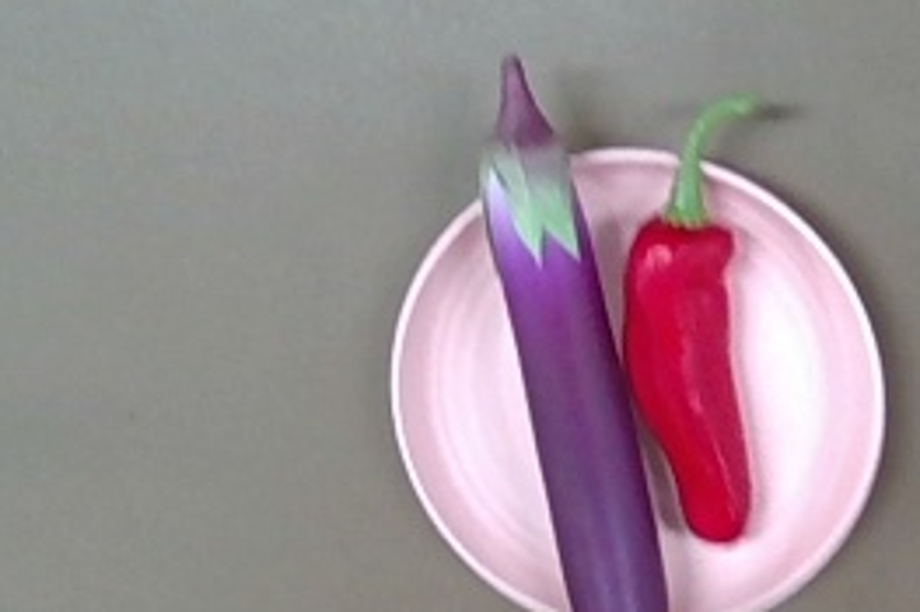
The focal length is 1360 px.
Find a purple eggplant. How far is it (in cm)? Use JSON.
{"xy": [540, 236], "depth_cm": 48.7}
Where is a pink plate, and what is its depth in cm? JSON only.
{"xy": [809, 379], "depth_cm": 54.1}
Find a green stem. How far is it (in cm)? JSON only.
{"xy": [687, 211], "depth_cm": 50.0}
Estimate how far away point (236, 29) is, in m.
0.546
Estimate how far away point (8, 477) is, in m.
0.629
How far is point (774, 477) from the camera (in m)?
0.558
